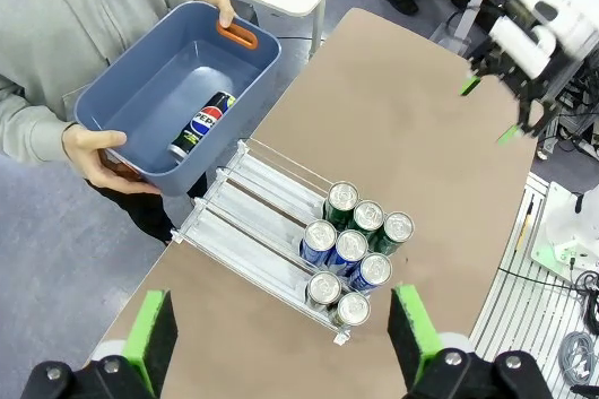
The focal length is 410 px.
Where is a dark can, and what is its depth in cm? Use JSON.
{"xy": [217, 106], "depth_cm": 61.1}
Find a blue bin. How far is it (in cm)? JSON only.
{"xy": [149, 93], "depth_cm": 64.1}
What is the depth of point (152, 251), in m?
1.653
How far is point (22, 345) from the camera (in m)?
1.429
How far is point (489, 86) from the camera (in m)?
0.947
